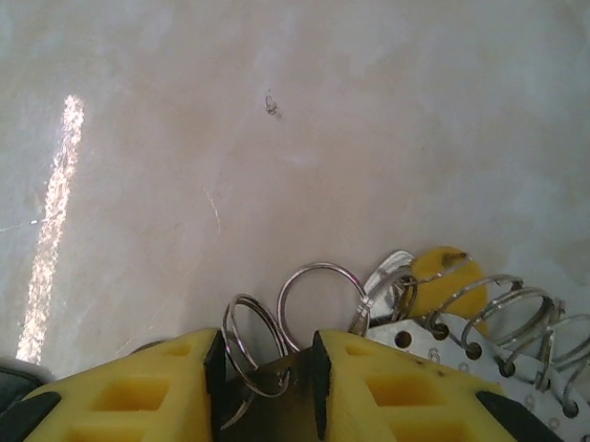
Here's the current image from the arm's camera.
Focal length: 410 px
As viewed by the camera, the key at pixel (385, 280) sits, relative to the gripper fingers, on the right.
camera-frame move from the key at pixel (385, 280) to the yellow tag at pixel (451, 277): 0.7 inches right, 0.0 inches up and 0.0 inches back
